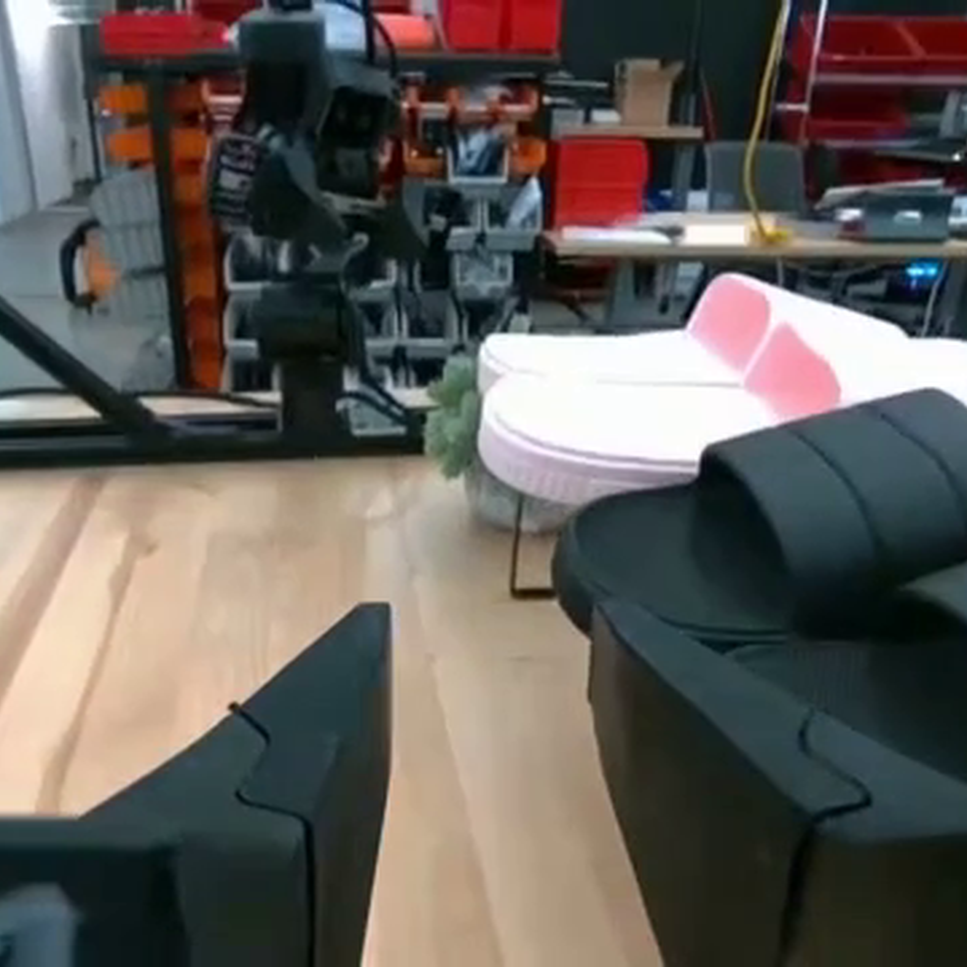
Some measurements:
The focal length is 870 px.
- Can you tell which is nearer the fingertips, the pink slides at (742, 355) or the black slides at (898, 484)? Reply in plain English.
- Pretty sure it's the black slides.
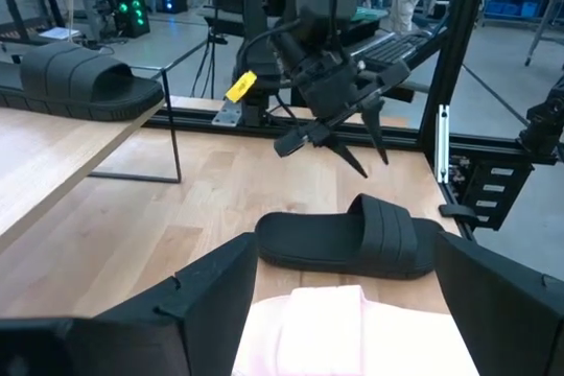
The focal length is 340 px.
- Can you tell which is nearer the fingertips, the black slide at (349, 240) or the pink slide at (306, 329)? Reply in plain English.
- Pretty sure it's the pink slide.
